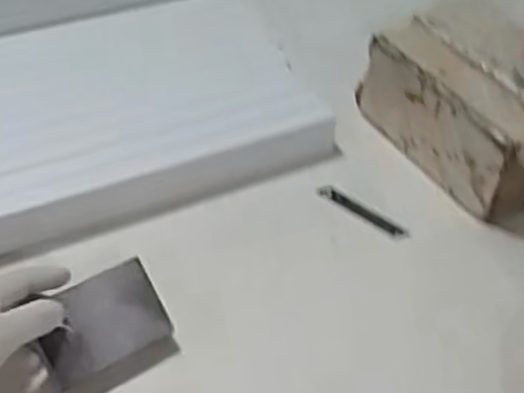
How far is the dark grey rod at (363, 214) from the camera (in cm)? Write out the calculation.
Edge pixels: (320, 187), (405, 235)
True size ≈ 9.6 cm
Apparent size = √((405 - 320)² + (235 - 187)²) = 98 px
Focal length ≈ 710 px
Distance from the camera = focal length × true size / apparent size = 710 × 9.6 / 98 = 69.6 cm
